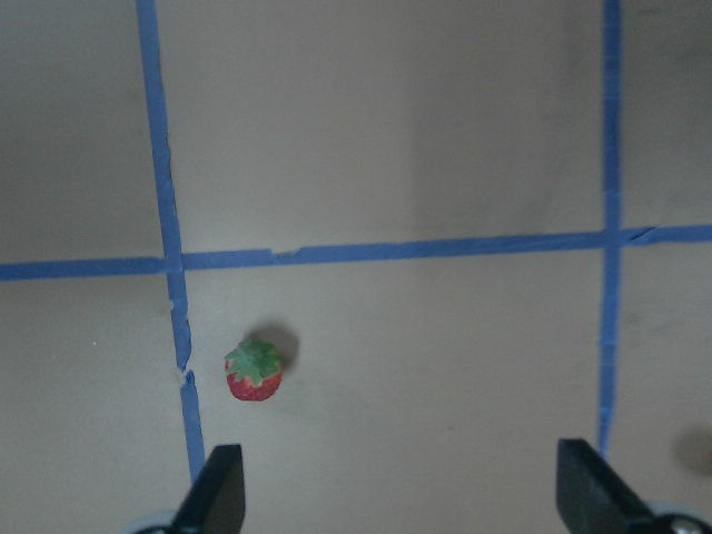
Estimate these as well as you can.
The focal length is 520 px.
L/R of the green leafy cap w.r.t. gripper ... left
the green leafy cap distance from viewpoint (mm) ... 270
